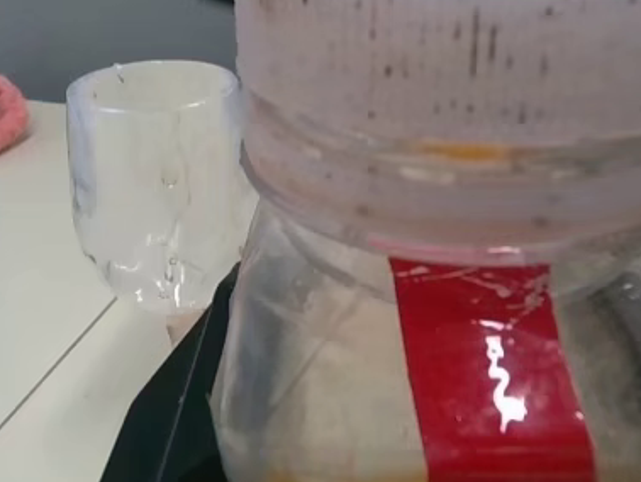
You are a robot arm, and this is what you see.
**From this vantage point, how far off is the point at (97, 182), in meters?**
0.237 m, roughly.

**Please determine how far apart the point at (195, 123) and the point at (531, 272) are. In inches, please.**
I'd say 7.5 in.

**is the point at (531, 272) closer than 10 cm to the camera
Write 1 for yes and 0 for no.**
1

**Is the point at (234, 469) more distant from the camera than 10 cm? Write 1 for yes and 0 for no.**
0

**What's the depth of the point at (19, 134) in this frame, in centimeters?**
Roughly 65.4 cm.

